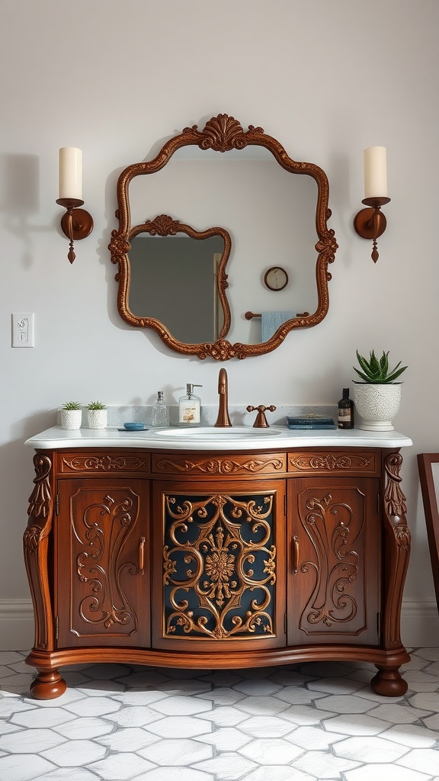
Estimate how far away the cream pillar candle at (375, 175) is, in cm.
241.8
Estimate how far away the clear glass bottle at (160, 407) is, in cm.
249.6
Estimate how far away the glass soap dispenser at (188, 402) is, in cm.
247.9
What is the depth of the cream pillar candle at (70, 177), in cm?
240.2
